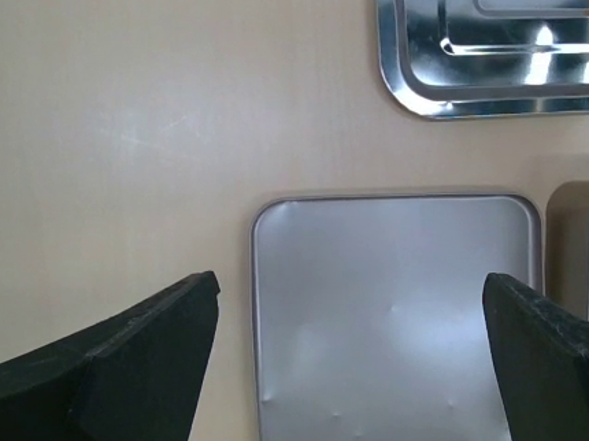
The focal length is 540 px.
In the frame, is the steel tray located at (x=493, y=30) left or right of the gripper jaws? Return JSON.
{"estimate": "right"}

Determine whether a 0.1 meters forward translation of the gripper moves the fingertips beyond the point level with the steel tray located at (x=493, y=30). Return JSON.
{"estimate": false}

